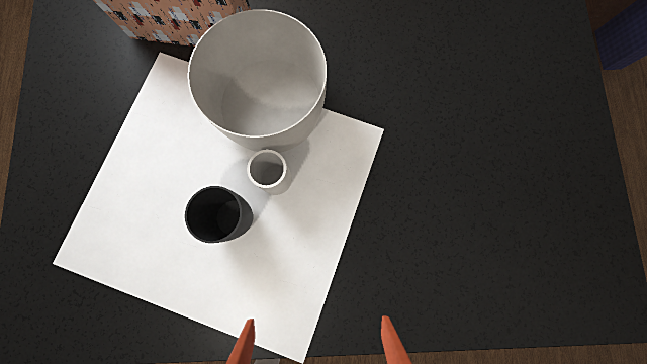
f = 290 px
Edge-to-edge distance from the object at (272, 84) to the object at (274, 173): 0.8 centimetres
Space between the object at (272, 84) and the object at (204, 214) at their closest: 7.2 centimetres
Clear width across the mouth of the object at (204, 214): 7.2 centimetres
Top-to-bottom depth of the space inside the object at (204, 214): 9.4 centimetres
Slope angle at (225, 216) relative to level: 0°
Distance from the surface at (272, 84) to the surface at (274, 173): 16.4 centimetres
